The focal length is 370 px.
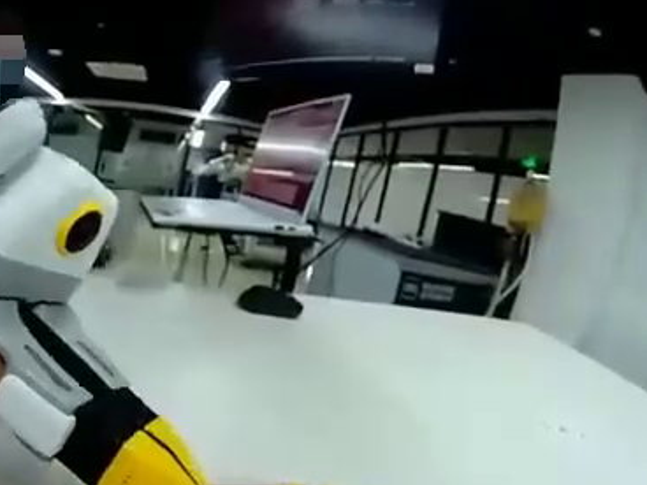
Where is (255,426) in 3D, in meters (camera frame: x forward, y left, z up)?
(0.266, 0.054, -0.146)

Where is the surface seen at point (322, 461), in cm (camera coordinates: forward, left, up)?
(24.0, -0.1, -16.1)

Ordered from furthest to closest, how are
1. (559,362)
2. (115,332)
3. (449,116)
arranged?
(449,116)
(559,362)
(115,332)

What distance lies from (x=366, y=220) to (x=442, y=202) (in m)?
1.375

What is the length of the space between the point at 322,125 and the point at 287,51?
0.611 ft

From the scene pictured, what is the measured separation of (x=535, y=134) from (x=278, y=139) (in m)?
3.546

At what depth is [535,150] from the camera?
3321mm

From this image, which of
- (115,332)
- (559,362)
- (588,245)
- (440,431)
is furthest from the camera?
(588,245)

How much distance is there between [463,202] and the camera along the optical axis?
4081mm

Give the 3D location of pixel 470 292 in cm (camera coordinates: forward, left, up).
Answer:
(253.7, -107.2, -32.9)

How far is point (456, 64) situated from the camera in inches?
126.49

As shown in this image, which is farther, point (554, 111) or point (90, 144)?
point (90, 144)

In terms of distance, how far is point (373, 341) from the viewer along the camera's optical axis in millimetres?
541

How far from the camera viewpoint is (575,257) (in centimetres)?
221.5

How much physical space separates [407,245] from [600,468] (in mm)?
2555

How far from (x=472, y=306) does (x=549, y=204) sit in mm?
1016

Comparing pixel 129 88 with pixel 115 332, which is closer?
pixel 115 332

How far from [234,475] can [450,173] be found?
4537 millimetres

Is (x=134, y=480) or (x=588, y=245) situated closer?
(x=134, y=480)

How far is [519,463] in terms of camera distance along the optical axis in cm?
28.1

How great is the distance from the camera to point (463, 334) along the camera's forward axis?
2.367 ft

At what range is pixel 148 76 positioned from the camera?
4652 millimetres

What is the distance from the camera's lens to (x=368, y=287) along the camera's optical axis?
248.9 cm
